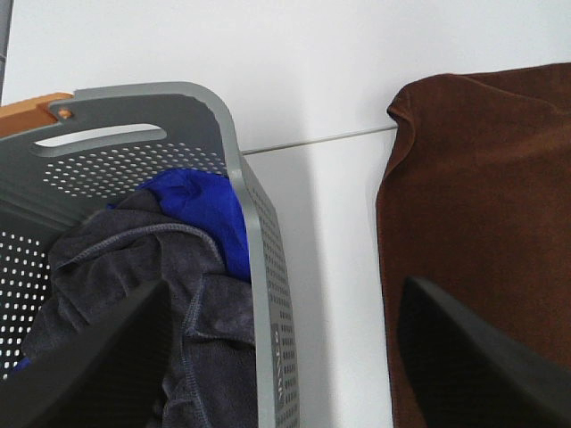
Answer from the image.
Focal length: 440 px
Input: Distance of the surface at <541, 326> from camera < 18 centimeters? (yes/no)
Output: No.
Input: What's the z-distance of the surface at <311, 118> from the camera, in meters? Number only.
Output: 0.504
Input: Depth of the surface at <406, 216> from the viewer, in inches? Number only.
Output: 17.5
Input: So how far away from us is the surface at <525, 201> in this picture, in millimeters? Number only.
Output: 425
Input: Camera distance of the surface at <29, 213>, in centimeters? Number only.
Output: 43.9
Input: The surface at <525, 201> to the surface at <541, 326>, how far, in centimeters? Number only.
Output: 11.5
